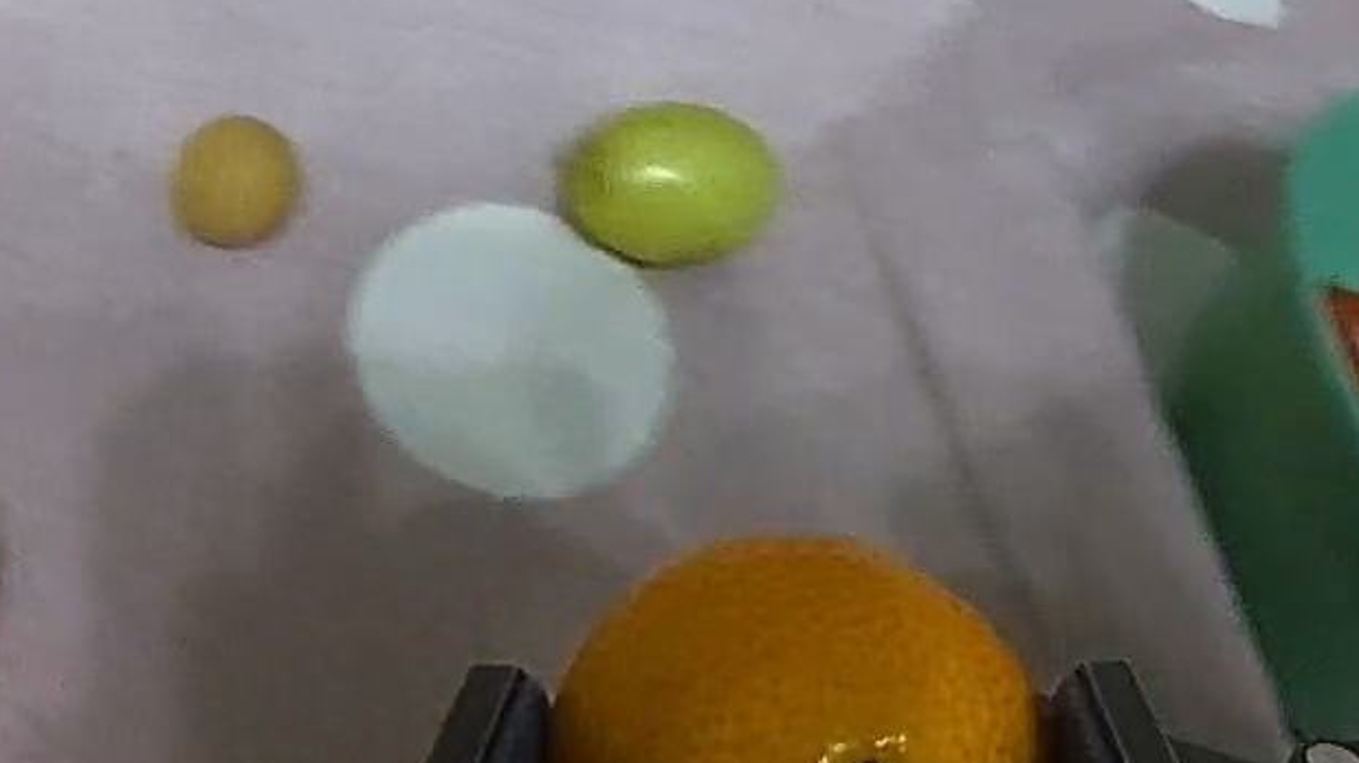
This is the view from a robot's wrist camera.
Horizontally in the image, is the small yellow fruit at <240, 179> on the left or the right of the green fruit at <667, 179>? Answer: Left
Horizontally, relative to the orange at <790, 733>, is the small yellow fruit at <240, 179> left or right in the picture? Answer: Left
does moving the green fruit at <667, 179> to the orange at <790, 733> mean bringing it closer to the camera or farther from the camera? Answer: Closer
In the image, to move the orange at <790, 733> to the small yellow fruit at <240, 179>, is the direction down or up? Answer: Up
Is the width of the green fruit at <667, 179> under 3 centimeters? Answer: No
